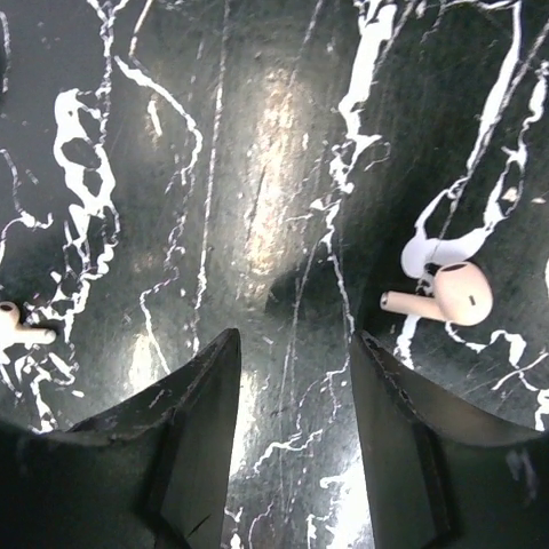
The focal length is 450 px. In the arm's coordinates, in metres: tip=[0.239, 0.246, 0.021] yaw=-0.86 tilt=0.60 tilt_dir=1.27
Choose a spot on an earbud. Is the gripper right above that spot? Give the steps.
Earbud: at (461, 300)
Going straight down, the gripper lands at: (303, 323)
Error right in the image ≈ 0.051 m
Error up in the image ≈ 0.019 m
Image right, in the arm's axes = (cos(yaw), sin(yaw)) = (cos(-0.86), sin(-0.86)) = (0.652, -0.758)
Image up, in the arm's axes = (-sin(yaw), cos(yaw)) = (0.758, 0.652)
Move = error right * image right + error up * image up = 0.051 * (0.652, -0.758) + 0.019 * (0.758, 0.652) = (0.048, -0.026) m
Goal = tip + move = (0.239, 0.246) + (0.048, -0.026) = (0.287, 0.220) m
Distance to move = sqrt(0.048^2 + (-0.026)^2) = 0.055 m
Lined up (within 0.02 m)? 0.055 >= 0.02, so no
